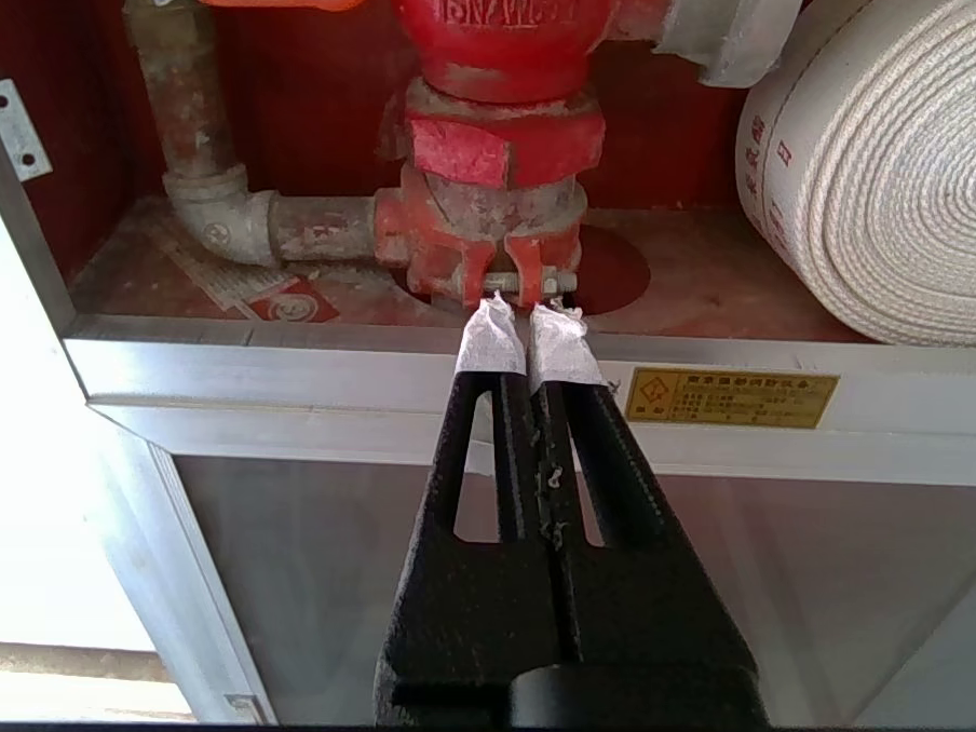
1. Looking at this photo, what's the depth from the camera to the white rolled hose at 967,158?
11.3 inches
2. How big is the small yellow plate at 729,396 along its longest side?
3.6 inches
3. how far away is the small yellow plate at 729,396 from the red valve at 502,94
6.6 inches
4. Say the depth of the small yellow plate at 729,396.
12.7 inches
